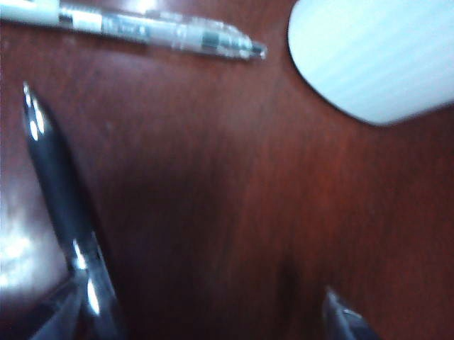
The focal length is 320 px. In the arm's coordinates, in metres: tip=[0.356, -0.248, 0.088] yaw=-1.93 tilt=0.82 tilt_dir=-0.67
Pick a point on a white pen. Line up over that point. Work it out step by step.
White pen: at (196, 35)
Where the gripper would land: (178, 287)
Gap right in the picture ≈ -0.003 m
Gap up in the picture ≈ 0.106 m
Picture right, in the arm's axes = (cos(yaw), sin(yaw)) = (cos(-1.93), sin(-1.93)) = (-0.352, -0.936)
Picture up, in the arm's axes = (-sin(yaw), cos(yaw)) = (0.936, -0.352)
Move = gap right × picture right + gap up × picture up = -0.003 × (-0.352, -0.936) + 0.106 × (0.936, -0.352) = (0.100, -0.035) m
Target = tip + move = (0.356, -0.248) + (0.100, -0.035) = (0.456, -0.283) m
Length of the move = √(0.100² + (-0.035)²) = 0.106 m
Lined up before the move (within 0.02 m)? 0.106 ≥ 0.02, so no
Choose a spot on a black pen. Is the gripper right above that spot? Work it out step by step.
Black pen: at (68, 207)
Where the gripper would land: (178, 287)
Gap right in the picture ≈ -0.042 m
Gap up in the picture ≈ 0.027 m
Picture right, in the arm's axes = (cos(yaw), sin(yaw)) = (cos(-1.93), sin(-1.93)) = (-0.352, -0.936)
Picture up, in the arm's axes = (-sin(yaw), cos(yaw)) = (0.936, -0.352)
Move = gap right × picture right + gap up × picture up = -0.042 × (-0.352, -0.936) + 0.027 × (0.936, -0.352) = (0.040, 0.030) m
Target = tip + move = (0.356, -0.248) + (0.040, 0.030) = (0.396, -0.218) m
Length of the move = √(0.040² + 0.030²) = 0.050 m
Lined up (within 0.02 m)? 0.050 ≥ 0.02, so no
